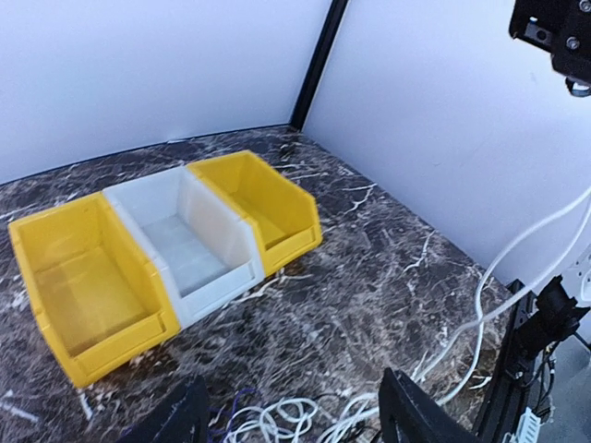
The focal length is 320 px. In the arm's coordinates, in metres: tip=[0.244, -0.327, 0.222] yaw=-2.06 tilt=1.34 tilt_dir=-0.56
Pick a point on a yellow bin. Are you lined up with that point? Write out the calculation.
Yellow bin: pixel (102, 306)
Where the gripper would land if lowered straight down: below the picture
Error right in the picture ≈ -0.153 m
Error up in the picture ≈ 0.138 m
Picture right, in the arm's axes = (cos(yaw), sin(yaw)) = (cos(-2.06), sin(-2.06)) = (-0.470, -0.883)
Picture up, in the arm's axes = (-sin(yaw), cos(yaw)) = (0.883, -0.470)
Move = error right × picture right + error up × picture up = -0.153 × (-0.470, -0.883) + 0.138 × (0.883, -0.470) = (0.194, 0.070) m
New position = tip + move = (0.244, -0.327) + (0.194, 0.070) = (0.438, -0.257) m
Distance to move = √(0.194² + 0.070²) = 0.206 m
Lined up (within 0.02 m)? 0.206 ≥ 0.02, so no
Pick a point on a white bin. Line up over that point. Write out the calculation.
White bin: pixel (201, 248)
Where the gripper would land if lowered straight down: below the picture
Error right in the picture ≈ -0.061 m
Error up in the picture ≈ 0.262 m
Picture right, in the arm's axes = (cos(yaw), sin(yaw)) = (cos(-2.06), sin(-2.06)) = (-0.470, -0.883)
Picture up, in the arm's axes = (-sin(yaw), cos(yaw)) = (0.883, -0.470)
Move = error right × picture right + error up × picture up = -0.061 × (-0.470, -0.883) + 0.262 × (0.883, -0.470) = (0.260, -0.069) m
New position = tip + move = (0.244, -0.327) + (0.260, -0.069) = (0.504, -0.396) m
Distance to move = √(0.260² + (-0.069)²) = 0.269 m
Lined up already (within 0.02 m)? 0.269 ≥ 0.02, so no
